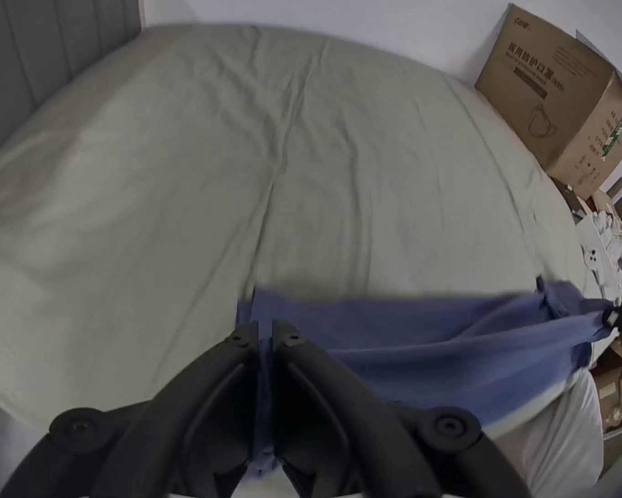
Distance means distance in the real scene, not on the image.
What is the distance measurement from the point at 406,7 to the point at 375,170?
893mm

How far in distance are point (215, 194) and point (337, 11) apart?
36.66 inches

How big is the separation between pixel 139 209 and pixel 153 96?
0.885 feet

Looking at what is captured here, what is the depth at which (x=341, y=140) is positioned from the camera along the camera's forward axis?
15.04 inches

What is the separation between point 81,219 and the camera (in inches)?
8.24

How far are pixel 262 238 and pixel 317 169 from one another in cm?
13.4

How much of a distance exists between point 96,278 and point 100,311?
3.5cm

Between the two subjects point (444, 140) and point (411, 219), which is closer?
point (411, 219)

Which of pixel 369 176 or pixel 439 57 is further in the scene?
pixel 439 57

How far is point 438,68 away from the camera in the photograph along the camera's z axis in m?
0.889

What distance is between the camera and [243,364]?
8.3cm

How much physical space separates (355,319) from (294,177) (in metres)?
0.185

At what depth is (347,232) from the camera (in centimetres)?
29.4

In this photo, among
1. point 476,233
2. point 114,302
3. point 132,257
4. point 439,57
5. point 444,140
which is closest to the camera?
point 114,302

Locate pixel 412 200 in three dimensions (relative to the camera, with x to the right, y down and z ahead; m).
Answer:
(0.146, -0.065, 0.353)

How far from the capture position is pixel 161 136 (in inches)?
11.82

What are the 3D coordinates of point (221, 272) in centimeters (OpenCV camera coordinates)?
(-8.3, 2.3, 23.1)

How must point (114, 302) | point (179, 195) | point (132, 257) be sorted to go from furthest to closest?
point (179, 195) → point (132, 257) → point (114, 302)

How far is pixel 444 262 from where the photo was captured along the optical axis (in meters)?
0.313

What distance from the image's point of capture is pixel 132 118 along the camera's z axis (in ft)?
1.003

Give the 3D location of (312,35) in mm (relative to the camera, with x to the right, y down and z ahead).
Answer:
(41, -748, 713)

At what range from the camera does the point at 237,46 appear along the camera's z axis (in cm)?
52.4

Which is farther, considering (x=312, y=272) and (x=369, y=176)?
(x=369, y=176)
